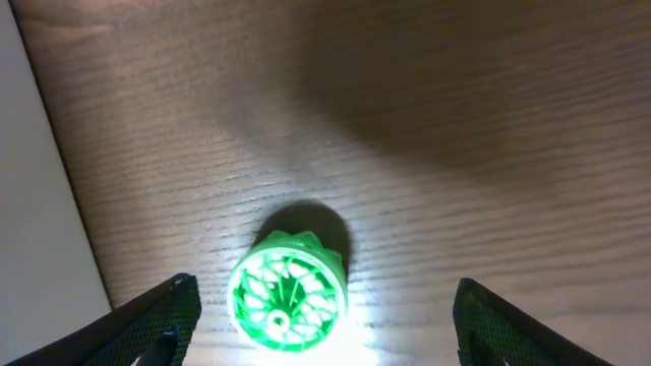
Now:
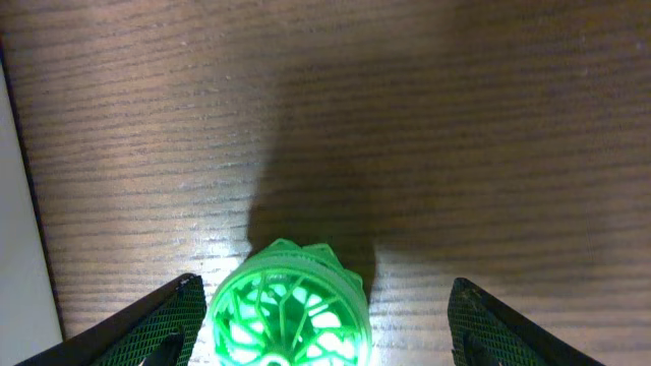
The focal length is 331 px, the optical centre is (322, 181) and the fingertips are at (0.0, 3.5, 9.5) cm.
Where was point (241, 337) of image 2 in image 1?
[253, 303]
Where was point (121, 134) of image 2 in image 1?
[144, 161]
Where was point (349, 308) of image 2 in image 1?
[328, 276]
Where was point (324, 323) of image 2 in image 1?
[312, 288]
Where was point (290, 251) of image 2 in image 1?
[283, 238]
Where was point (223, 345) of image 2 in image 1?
[240, 311]
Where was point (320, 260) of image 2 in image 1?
[306, 244]
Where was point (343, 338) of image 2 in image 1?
[327, 297]
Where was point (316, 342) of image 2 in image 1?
[307, 301]
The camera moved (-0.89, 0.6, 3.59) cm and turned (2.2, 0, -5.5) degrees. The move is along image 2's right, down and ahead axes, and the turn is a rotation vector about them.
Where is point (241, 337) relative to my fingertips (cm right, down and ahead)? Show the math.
In image 1: (253, 303)
Lens distortion: small
With the camera's turn undone = (253, 303) rotated by (-2.2, 0, 5.5) degrees = (240, 310)
Parallax in y = 310 - 337 = -27 px
Pixels from centre = 310 - 181 = 129 px
Depth = (focal length * move down - pixels from centre * move ahead) / parallax = (331 * 0.6 - 129 * 3.59) / (-27) = (198.6 - 463.11) / (-27) = -264.51 / (-27) = 9.8 cm
Right of the camera = (x - centre x) * depth / focal length = (241 - 322) * 9.8 / 331 = -2.4 cm
Down from the camera = (y - centre y) * depth / focal length = (337 - 181) * 9.8 / 331 = 4.6 cm
Offset = (right, down, depth) - fingertips = (-2.4, 4.6, 9.8) - (0.0, 3.5, 9.5) = (-2.4, 1.1, 0.3) cm
Between the fingers? maybe
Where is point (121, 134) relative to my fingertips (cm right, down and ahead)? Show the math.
In image 1: (144, 161)
Lens distortion: small
With the camera's turn undone = (144, 161) rotated by (-2.2, 0, 5.5) degrees = (147, 157)
Parallax in x = 147 - 121 = 26 px
Pixels from centre = 147 - 322 = -175 px
Depth = (focal length * move right - pixels from centre * move ahead) / parallax = (331 * (-0.89) - (-175) * 3.59) / 26 = (-294.59 - (-628.25)) / 26 = 333.66 / 26 = 12.8 cm
Right of the camera = (x - centre x) * depth / focal length = (121 - 322) * 12.8 / 331 = -7.8 cm
Down from the camera = (y - centre y) * depth / focal length = (134 - 181) * 12.8 / 331 = -1.8 cm
Offset = (right, down, depth) - fingertips = (-7.8, -1.8, 12.8) - (0.0, 3.5, 9.5) = (-7.8, -5.3, 3.3) cm
Between the fingers? no
